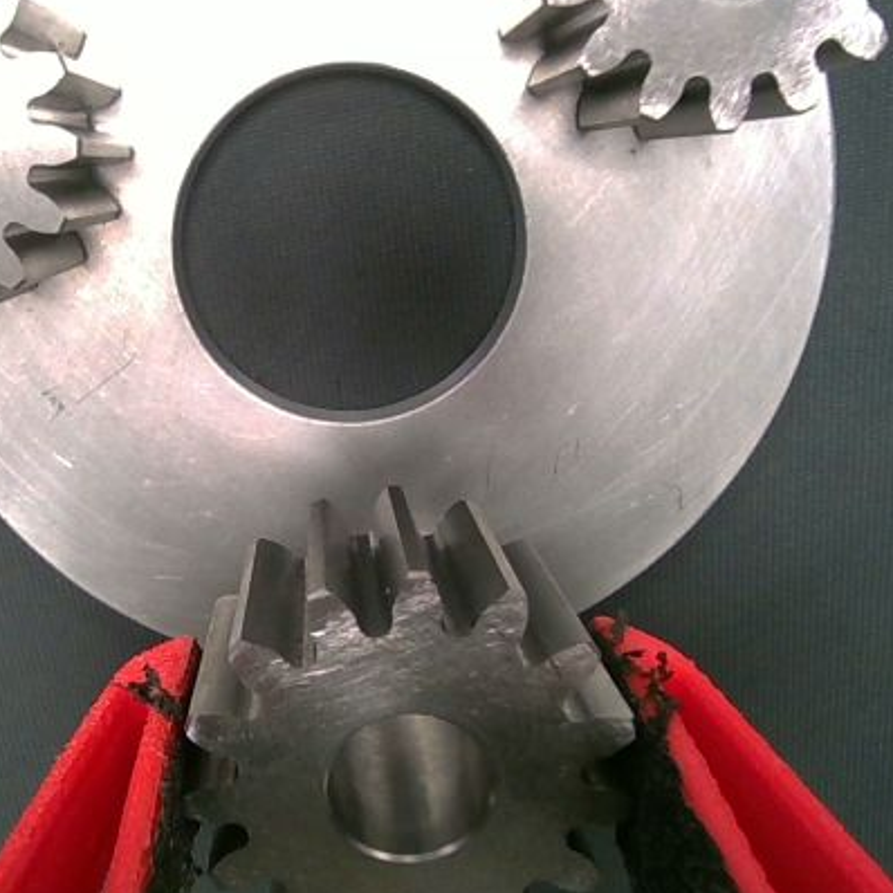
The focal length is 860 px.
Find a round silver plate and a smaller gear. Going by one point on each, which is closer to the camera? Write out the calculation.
Round silver plate: at (642, 461), depth ≈ 13.3 cm
Smaller gear: at (400, 763), depth ≈ 8.3 cm
Comparison: 8.3 < 13.3
Closer to the camera: smaller gear
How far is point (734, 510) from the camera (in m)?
0.14
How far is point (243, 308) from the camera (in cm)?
13.2
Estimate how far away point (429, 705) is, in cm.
7.6
